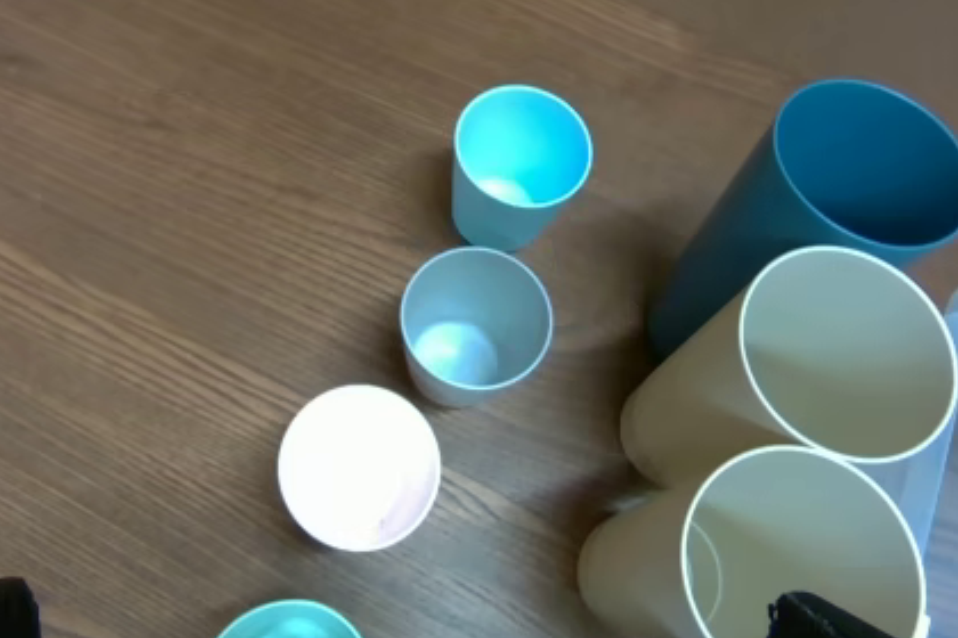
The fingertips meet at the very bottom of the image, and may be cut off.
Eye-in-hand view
**How far in front of the end effector tip, along its axis, is the grey-blue cup at column 475, row 304?
Options: 328 mm | 510 mm**
328 mm

**left shift needed to align gripper with the grey-blue cup at column 475, row 304?
Options: No | Yes**
No

